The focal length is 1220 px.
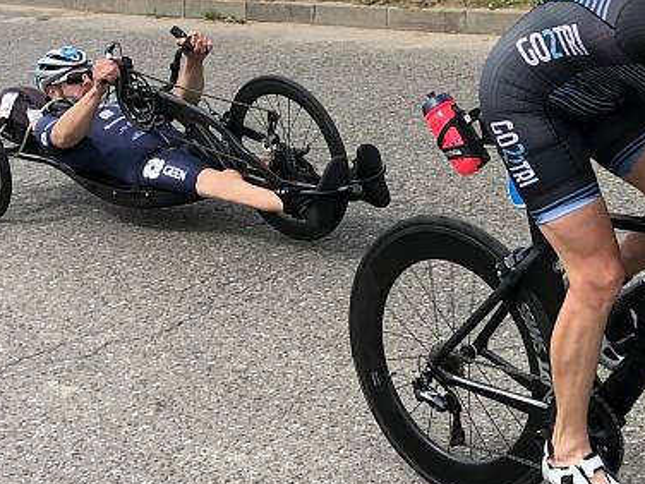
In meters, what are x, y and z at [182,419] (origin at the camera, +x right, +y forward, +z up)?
(-0.47, 4.31, -0.61)

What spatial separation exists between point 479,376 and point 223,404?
1.21m

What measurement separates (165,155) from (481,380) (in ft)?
9.42

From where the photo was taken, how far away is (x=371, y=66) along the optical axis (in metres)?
9.13

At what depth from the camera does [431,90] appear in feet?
26.9

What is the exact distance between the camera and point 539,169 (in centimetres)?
304

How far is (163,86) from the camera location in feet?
20.4

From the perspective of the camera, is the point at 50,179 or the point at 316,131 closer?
the point at 316,131

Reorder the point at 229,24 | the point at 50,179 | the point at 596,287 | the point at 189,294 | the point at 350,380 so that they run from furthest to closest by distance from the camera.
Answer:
the point at 229,24
the point at 50,179
the point at 189,294
the point at 350,380
the point at 596,287

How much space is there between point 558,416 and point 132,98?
11.5ft

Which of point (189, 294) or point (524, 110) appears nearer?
point (524, 110)

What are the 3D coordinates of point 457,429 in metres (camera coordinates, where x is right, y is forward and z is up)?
(0.40, 3.63, -0.56)

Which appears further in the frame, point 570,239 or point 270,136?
point 270,136

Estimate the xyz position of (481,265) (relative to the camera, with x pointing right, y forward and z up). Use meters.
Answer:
(0.43, 3.30, -0.06)

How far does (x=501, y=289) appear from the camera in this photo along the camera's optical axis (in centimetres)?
324

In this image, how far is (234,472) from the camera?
3.92m

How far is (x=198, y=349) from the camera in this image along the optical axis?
191 inches

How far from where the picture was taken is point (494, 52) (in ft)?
10.3

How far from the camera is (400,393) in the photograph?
3.76m

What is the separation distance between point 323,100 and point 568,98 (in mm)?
5259

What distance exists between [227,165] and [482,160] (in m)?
2.79

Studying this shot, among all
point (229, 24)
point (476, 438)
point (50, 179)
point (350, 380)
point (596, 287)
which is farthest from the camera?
point (229, 24)

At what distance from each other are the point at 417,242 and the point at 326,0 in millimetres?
8044
